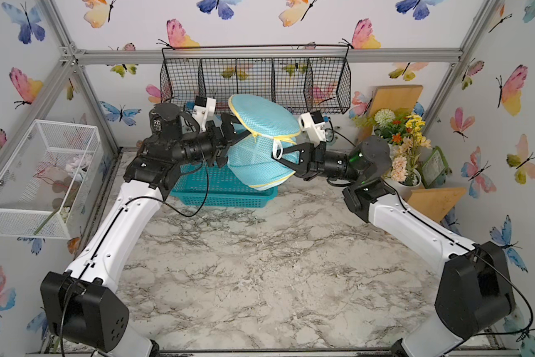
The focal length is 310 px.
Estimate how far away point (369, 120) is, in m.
1.04
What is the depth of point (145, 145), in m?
0.58
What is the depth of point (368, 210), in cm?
62.0
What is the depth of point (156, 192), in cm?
53.2
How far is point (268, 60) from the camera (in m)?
0.95
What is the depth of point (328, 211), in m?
1.06
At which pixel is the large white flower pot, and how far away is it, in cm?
(394, 122), 99.8 cm
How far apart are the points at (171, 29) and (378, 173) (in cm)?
71.7
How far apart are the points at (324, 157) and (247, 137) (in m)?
0.16
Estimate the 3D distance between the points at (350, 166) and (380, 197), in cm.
8.4
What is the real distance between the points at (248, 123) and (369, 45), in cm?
57.9
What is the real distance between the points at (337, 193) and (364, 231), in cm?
16.3
